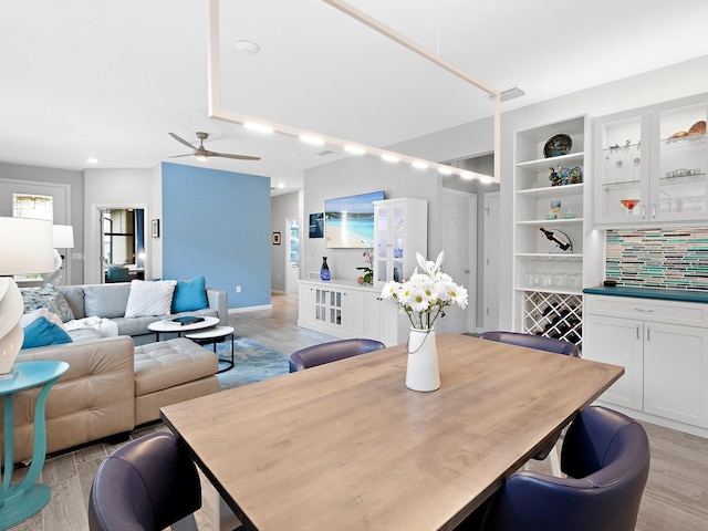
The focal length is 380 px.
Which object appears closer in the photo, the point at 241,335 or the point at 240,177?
the point at 241,335

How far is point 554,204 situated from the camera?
3557 mm

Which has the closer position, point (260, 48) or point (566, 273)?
point (260, 48)

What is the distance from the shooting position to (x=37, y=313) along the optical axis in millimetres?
2807

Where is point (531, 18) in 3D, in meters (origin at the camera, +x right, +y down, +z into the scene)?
(1.09, -1.52, 2.34)

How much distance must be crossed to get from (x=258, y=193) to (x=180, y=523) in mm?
6880

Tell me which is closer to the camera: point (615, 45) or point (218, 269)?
point (615, 45)

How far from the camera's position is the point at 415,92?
3.46 metres

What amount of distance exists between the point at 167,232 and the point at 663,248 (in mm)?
6537

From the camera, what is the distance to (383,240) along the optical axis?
4883 millimetres

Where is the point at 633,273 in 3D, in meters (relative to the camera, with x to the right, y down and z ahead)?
(2.35, 0.07, 3.20)

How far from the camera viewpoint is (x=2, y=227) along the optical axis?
5.97ft

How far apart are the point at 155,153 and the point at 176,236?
4.60 ft

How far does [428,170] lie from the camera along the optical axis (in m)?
4.64

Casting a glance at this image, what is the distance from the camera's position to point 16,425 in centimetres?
209

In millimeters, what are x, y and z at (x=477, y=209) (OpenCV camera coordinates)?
(1738, -787, 5359)

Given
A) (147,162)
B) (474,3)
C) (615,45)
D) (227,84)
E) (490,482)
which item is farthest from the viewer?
(147,162)

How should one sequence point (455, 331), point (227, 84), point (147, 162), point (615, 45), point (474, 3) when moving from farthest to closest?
point (147, 162), point (455, 331), point (227, 84), point (615, 45), point (474, 3)

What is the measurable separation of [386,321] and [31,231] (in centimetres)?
350

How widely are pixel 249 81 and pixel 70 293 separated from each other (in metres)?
3.25

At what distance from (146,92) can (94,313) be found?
2599mm

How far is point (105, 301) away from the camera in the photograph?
178 inches

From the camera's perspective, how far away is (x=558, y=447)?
2346mm
